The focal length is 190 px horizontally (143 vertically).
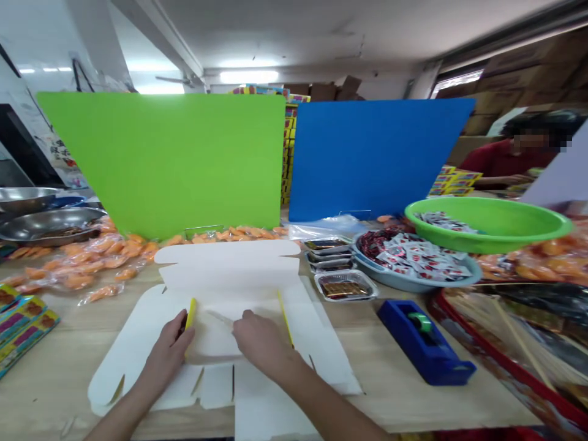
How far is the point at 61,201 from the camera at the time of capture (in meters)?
0.81

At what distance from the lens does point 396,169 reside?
2.911 feet

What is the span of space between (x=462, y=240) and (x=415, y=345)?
380 millimetres

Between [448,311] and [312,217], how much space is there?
0.59m

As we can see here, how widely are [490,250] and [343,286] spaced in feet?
1.38

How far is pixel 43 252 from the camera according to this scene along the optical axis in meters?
0.55

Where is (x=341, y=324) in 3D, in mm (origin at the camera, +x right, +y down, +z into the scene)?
(100, 308, 458)

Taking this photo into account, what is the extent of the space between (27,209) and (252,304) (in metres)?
1.18

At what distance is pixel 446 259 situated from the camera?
60.6 centimetres

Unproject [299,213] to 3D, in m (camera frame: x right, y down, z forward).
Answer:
(0.017, -0.041, 0.915)

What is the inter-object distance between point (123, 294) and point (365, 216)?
1.03 meters

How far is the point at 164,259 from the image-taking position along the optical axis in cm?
31.7

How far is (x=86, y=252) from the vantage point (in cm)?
48.4

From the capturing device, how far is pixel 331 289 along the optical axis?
49.8 cm

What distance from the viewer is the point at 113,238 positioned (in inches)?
22.13

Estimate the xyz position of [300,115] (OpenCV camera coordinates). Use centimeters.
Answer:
(1.7, -46.2, 65.7)

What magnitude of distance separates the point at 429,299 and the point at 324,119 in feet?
2.47

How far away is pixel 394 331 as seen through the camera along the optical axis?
440mm

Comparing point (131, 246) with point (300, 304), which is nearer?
point (300, 304)
